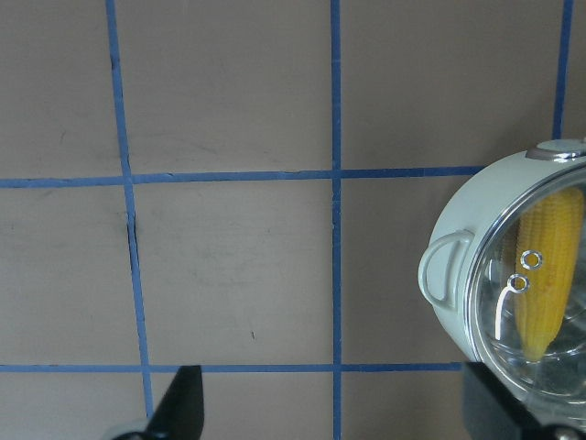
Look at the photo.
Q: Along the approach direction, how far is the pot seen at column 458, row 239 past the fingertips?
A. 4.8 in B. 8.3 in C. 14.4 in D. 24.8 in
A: B. 8.3 in
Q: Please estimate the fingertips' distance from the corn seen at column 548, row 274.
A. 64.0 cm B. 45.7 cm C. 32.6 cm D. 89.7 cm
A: C. 32.6 cm
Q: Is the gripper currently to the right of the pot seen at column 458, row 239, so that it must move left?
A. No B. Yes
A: A. No
